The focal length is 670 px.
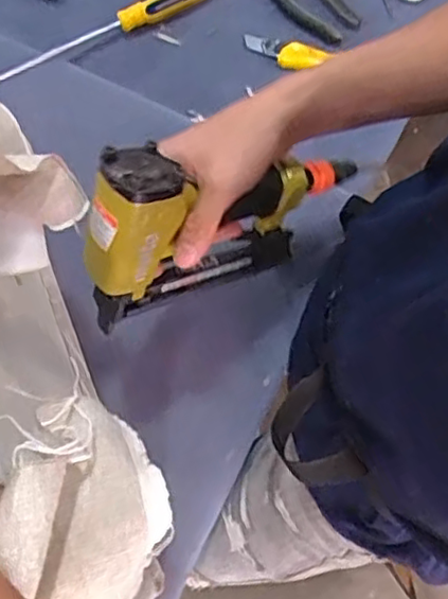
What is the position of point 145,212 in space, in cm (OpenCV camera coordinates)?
(-4.7, -5.2, 39.4)

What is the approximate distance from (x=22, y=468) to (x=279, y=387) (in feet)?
1.329

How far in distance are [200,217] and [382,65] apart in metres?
0.166

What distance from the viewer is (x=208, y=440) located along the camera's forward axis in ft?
2.210

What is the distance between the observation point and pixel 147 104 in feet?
2.472

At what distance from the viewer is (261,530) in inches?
25.77

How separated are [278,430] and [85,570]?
0.773 ft

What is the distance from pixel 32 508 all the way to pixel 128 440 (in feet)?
0.236

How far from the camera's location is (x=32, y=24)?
0.767 metres

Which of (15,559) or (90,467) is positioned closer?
(15,559)

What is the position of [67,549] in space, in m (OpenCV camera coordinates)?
(-0.073, 0.116, 0.329)

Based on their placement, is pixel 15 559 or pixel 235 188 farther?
pixel 235 188

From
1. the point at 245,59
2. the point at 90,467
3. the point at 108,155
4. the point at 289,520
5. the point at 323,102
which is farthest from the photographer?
the point at 245,59

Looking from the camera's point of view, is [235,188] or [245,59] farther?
[245,59]

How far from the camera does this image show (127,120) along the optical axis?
766 millimetres

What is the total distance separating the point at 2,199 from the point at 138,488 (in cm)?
18.9

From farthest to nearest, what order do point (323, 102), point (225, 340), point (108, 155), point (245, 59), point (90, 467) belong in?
point (245, 59) → point (225, 340) → point (323, 102) → point (108, 155) → point (90, 467)

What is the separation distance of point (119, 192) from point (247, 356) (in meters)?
0.334

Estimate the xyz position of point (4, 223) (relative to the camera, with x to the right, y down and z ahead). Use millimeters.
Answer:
(-135, -48, 412)

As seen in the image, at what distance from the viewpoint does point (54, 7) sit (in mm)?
764

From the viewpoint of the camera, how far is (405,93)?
45.4 centimetres

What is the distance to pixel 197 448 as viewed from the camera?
672 millimetres

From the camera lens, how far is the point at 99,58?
739mm
